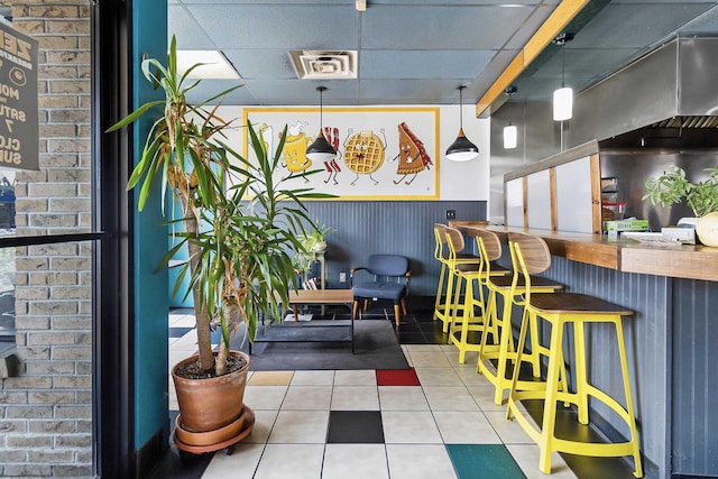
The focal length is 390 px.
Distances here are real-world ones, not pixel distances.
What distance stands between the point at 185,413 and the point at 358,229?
3.70m

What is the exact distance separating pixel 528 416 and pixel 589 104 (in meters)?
3.77

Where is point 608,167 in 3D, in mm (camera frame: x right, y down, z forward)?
(2992, -861, 4641)

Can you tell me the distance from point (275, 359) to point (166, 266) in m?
1.62

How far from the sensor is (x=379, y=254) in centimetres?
534

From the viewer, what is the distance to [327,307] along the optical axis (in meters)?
5.25

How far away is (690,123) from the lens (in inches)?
149

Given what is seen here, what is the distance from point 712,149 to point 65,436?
6.10m

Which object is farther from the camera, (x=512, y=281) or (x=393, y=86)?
(x=393, y=86)

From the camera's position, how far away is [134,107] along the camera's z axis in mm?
1795

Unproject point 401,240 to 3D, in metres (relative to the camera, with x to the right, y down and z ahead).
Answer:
(0.59, 0.02, 5.40)

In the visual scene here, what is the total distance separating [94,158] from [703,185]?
2.75m

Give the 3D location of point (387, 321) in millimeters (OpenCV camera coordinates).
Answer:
(341, 975, 4609)

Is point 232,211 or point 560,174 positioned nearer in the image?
point 232,211

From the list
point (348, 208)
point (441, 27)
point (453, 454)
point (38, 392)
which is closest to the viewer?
point (38, 392)

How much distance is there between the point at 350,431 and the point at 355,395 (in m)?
0.46

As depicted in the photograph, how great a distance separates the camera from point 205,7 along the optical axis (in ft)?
9.53

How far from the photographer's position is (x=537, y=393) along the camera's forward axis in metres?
2.34

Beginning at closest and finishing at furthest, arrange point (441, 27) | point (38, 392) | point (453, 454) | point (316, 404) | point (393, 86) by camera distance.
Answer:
point (38, 392), point (453, 454), point (316, 404), point (441, 27), point (393, 86)

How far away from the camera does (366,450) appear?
2062 mm

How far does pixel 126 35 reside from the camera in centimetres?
175

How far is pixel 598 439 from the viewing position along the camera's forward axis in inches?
83.9

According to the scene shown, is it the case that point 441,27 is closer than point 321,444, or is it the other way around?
point 321,444
